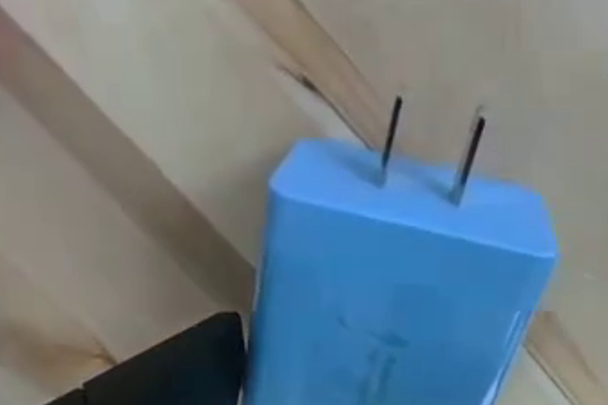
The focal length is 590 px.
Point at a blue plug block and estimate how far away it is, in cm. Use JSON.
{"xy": [391, 340], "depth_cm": 9.5}
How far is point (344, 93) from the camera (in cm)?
10.8
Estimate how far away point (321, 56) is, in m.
0.106
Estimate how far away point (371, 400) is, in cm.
10.1
